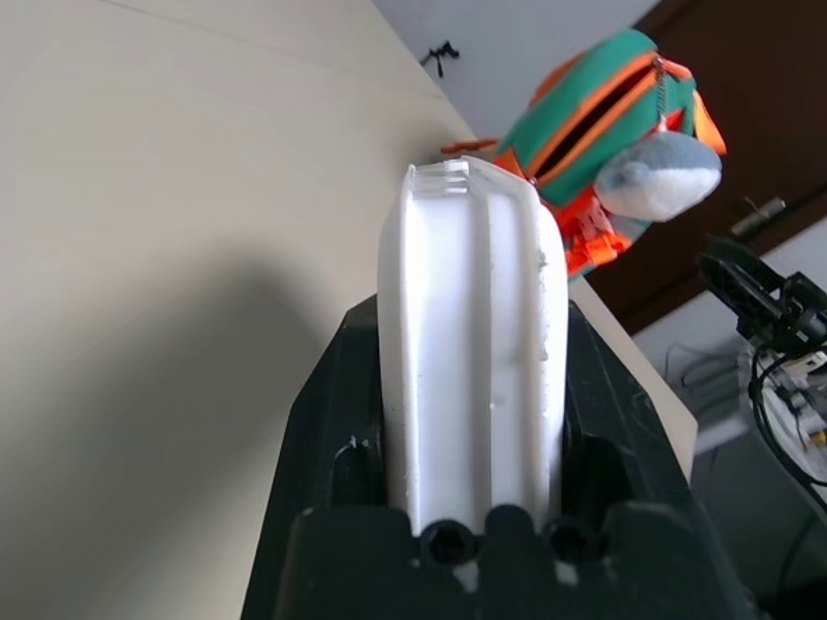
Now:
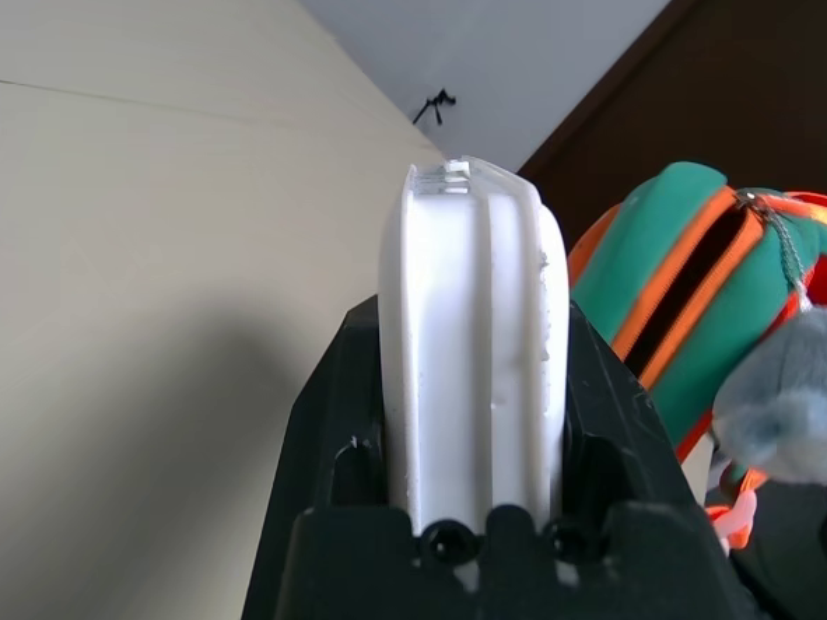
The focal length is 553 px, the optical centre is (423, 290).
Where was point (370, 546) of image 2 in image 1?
on the gripper
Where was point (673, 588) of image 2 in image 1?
on the gripper
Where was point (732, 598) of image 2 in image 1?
on the gripper
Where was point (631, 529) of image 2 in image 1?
on the gripper
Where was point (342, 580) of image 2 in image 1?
on the gripper
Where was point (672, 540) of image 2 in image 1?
on the gripper
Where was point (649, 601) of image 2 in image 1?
on the gripper
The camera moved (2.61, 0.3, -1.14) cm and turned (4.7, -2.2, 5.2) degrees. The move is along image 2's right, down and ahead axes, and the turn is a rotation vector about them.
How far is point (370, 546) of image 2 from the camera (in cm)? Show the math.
Match in image 1: it moves with the camera, so can't triangulate
Depth by eye ≈ 5.8 cm
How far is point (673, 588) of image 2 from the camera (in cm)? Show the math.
Match in image 1: it moves with the camera, so can't triangulate
Depth by eye ≈ 5.7 cm
